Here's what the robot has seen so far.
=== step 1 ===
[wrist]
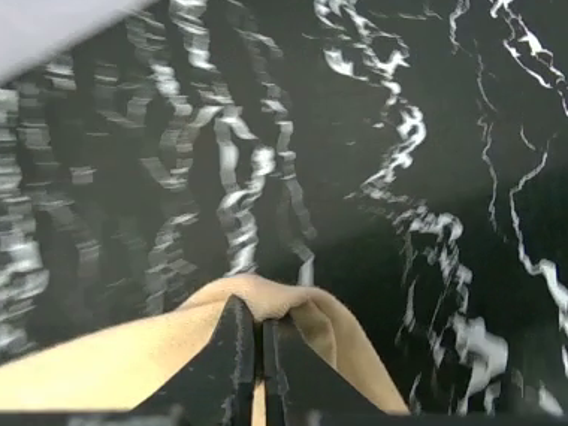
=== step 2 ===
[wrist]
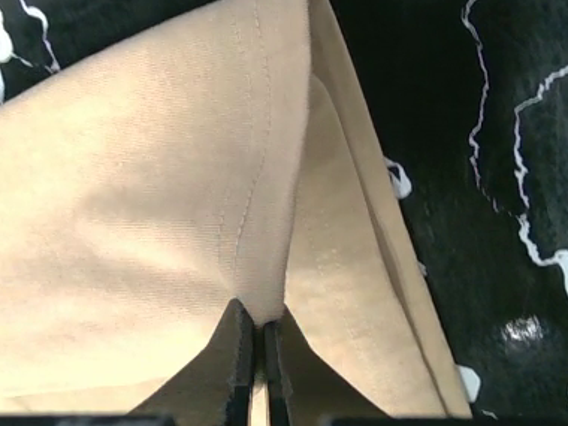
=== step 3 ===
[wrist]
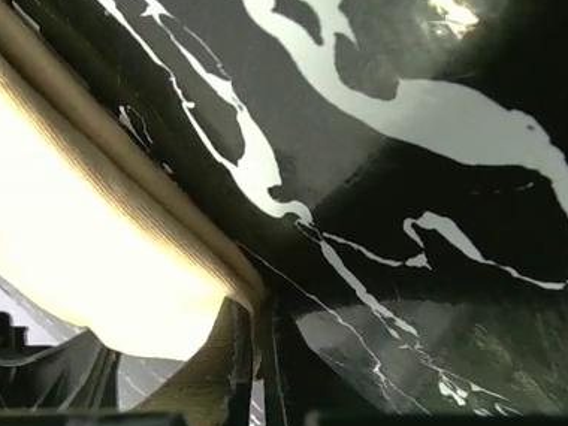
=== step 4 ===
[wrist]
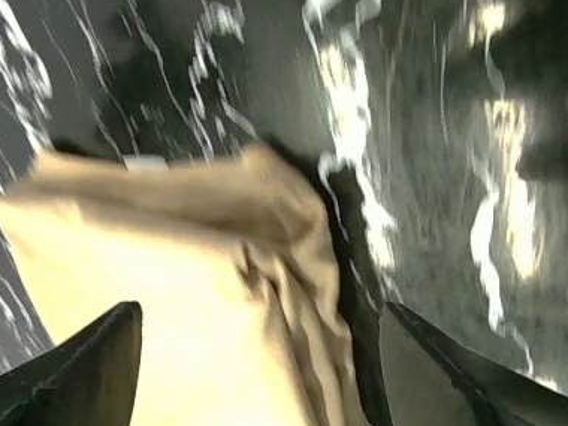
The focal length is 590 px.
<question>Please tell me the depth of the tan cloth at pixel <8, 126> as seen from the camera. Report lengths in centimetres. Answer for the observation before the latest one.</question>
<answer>The distance from the camera to the tan cloth at pixel <8, 126> comes out to 13.1 cm.</answer>
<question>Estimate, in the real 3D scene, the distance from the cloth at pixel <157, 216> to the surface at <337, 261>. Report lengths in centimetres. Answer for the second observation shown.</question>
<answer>The straight-line distance between the cloth at pixel <157, 216> and the surface at <337, 261> is 6.1 cm.</answer>
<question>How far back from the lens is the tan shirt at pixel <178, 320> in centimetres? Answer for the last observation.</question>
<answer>Relative to the camera, the tan shirt at pixel <178, 320> sits at a depth of 25.7 cm.</answer>
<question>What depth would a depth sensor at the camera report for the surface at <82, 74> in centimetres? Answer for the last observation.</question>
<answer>The camera sees the surface at <82, 74> at a depth of 26.8 cm.</answer>
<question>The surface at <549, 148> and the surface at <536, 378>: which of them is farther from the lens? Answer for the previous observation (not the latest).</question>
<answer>Between the surface at <536, 378> and the surface at <549, 148>, the one that lies farther from the camera is the surface at <536, 378>.</answer>
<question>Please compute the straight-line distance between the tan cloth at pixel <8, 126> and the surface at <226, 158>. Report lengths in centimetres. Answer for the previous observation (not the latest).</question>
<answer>The distance of the tan cloth at pixel <8, 126> from the surface at <226, 158> is about 5.5 cm.</answer>
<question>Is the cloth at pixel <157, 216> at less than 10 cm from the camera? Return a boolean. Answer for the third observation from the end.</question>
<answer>false</answer>
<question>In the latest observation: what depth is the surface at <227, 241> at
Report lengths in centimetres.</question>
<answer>Seen from the camera, the surface at <227, 241> lies at a depth of 20.3 cm.</answer>
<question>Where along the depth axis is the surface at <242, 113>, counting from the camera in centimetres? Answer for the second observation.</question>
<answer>Judging by eye, the surface at <242, 113> is 16.9 cm from the camera.</answer>
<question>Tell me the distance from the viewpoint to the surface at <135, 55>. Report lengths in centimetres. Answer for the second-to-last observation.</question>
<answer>Along the camera's viewing axis, the surface at <135, 55> is 10.9 cm out.</answer>
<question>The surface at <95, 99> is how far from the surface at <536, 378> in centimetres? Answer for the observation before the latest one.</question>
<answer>The actual distance between the surface at <536, 378> and the surface at <95, 99> is close to 10.4 cm.</answer>
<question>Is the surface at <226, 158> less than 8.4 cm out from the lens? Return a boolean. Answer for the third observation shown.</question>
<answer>false</answer>
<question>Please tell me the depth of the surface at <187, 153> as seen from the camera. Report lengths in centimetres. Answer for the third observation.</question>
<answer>The surface at <187, 153> is at a depth of 12.3 cm.</answer>
